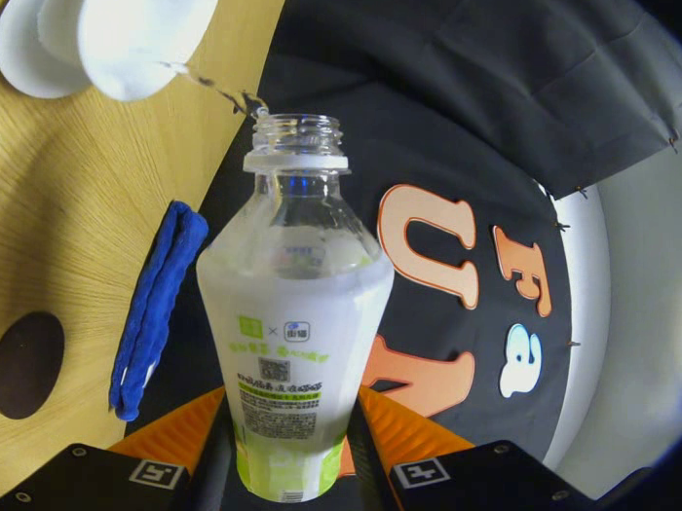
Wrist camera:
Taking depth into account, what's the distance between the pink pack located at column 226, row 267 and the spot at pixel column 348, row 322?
no pink pack in view
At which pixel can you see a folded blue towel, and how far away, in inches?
column 153, row 308, 15.1in
